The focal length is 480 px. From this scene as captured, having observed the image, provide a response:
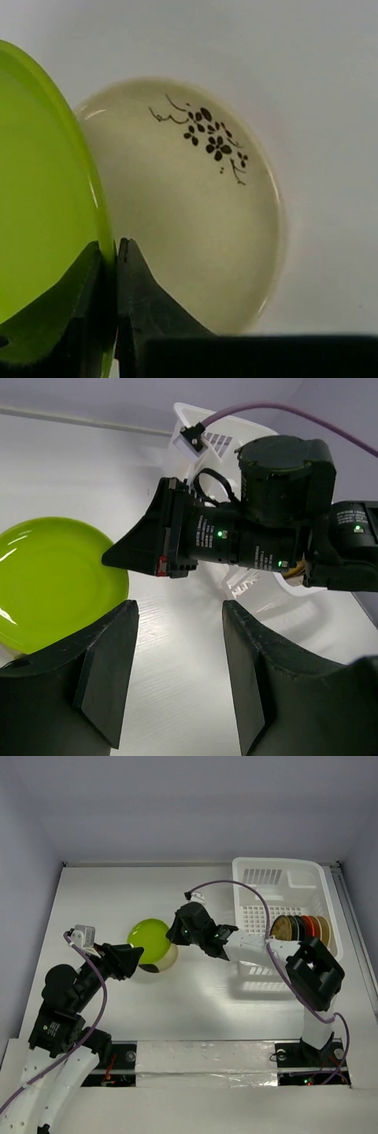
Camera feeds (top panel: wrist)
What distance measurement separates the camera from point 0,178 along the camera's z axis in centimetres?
20.2

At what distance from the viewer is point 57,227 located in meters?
0.180

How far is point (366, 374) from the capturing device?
0.033 m

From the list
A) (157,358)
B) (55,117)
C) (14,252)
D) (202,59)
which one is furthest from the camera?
(202,59)

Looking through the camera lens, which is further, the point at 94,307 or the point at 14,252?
the point at 14,252

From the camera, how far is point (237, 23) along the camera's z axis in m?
0.233

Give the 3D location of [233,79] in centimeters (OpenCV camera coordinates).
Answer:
(2.1, -5.3, 23.3)

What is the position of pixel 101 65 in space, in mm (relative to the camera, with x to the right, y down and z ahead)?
(-50, -70, 269)

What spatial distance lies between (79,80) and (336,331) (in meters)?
0.189

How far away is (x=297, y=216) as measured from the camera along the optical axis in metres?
0.220

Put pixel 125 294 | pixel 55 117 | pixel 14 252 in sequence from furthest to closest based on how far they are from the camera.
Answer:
pixel 14 252, pixel 55 117, pixel 125 294

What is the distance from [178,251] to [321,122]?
9.0cm

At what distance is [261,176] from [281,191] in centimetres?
1.1

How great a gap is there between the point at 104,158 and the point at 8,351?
20.0 cm

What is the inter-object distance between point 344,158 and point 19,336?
17.1cm

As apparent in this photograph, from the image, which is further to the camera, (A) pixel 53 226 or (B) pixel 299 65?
(B) pixel 299 65

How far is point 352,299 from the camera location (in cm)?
21.1

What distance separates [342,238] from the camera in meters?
0.213

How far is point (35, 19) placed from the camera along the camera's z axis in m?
0.291

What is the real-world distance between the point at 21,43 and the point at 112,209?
130mm

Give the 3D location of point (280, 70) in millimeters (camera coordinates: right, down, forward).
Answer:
(41, -54, 224)

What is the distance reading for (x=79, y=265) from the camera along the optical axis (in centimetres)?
11.8

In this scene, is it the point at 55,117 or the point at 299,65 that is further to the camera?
the point at 299,65
